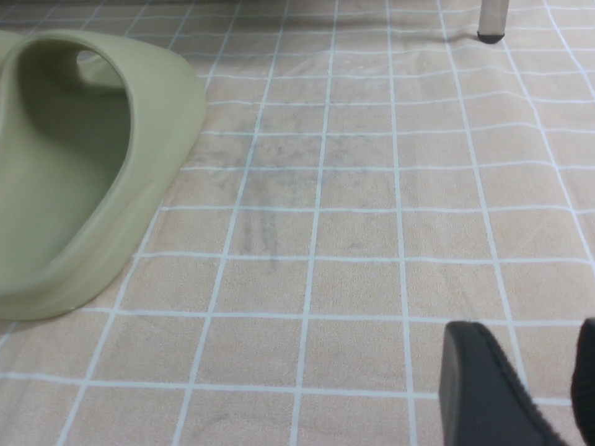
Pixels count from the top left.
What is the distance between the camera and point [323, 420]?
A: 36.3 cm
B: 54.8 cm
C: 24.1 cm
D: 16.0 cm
C: 24.1 cm

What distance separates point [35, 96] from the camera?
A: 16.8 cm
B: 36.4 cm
B: 36.4 cm

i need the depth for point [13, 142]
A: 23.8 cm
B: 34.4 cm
B: 34.4 cm

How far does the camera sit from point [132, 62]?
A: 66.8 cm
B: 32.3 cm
B: 32.3 cm

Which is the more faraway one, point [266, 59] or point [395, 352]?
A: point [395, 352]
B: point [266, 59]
B: point [266, 59]

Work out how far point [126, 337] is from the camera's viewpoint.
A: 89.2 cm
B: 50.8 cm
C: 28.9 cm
C: 28.9 cm

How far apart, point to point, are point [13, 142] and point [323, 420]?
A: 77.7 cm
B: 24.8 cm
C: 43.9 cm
B: 24.8 cm

